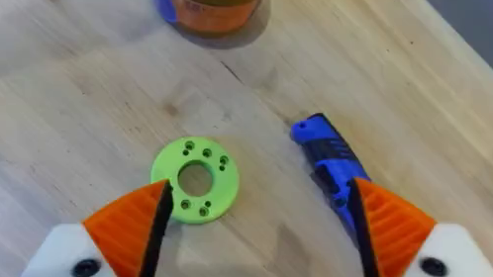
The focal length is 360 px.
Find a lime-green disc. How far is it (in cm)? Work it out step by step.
Position in the image: (197, 210)
Edges: (175, 141), (219, 216)
Span in the image = sqrt((219 - 175)^2 + (216 - 141)^2) = 87 px
Physical span ≈ 8.8 cm
Distance from the camera = focal length * physical span / span in the image = 360 * 8.8 / 87 = 36.4 cm
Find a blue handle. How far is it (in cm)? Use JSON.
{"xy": [332, 157], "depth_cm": 39.4}
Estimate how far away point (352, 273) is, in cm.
41.3
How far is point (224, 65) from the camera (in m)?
0.42
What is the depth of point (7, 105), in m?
0.35
